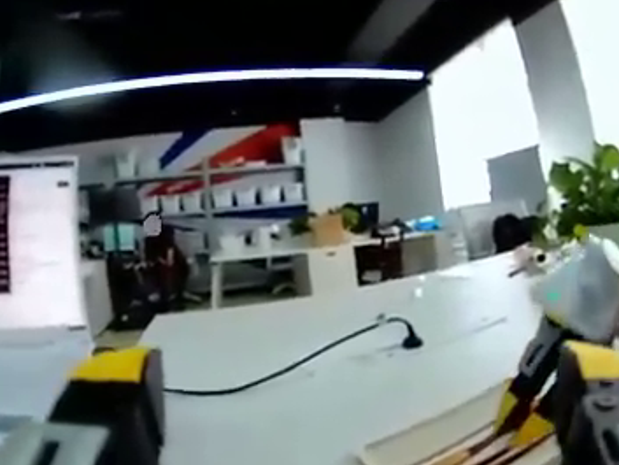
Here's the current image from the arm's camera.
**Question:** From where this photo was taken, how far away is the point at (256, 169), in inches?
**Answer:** 203.4 inches.

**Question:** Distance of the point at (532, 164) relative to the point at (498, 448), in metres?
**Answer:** 2.704 metres.

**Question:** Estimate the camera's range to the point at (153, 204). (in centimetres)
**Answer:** 488.3 centimetres.

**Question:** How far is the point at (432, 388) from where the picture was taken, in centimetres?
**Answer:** 44.9 centimetres.

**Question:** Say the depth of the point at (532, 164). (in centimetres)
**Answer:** 239.9 centimetres.

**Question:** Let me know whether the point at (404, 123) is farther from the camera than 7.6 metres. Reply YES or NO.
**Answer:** NO.

